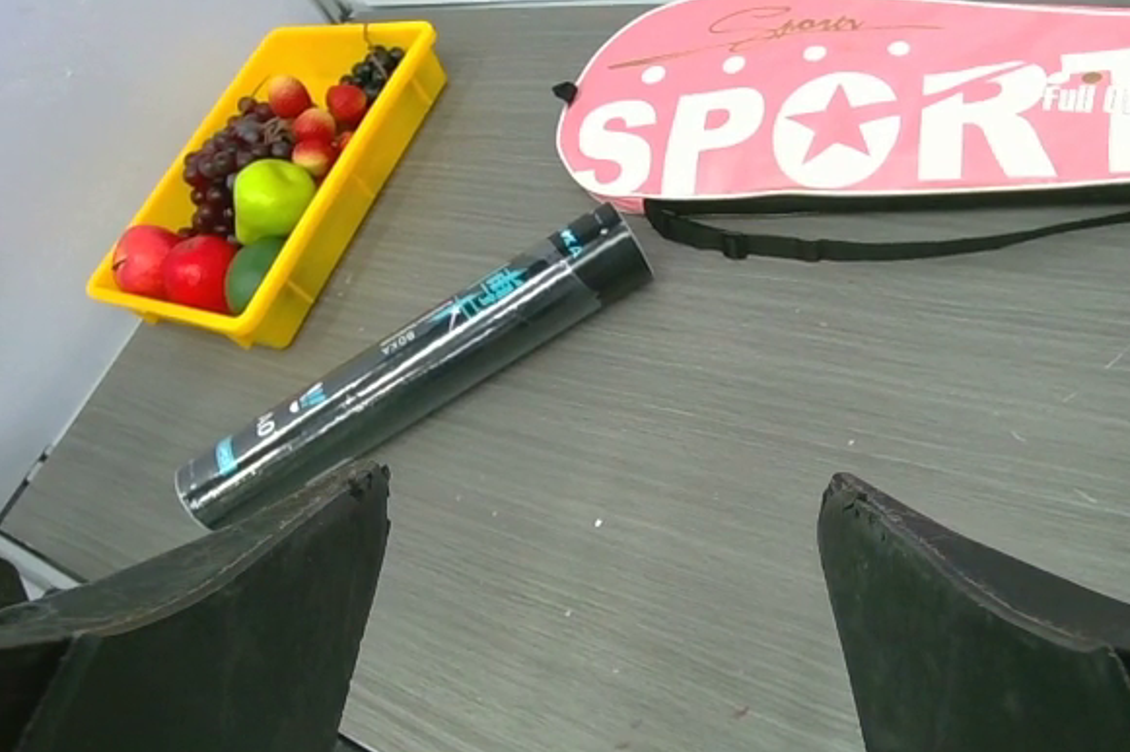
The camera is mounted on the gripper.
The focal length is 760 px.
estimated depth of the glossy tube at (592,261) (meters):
0.544
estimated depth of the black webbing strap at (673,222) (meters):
0.596
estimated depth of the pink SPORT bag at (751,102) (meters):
0.597
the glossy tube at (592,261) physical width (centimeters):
6.5
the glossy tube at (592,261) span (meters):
0.386
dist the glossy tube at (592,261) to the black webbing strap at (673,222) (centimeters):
9.0
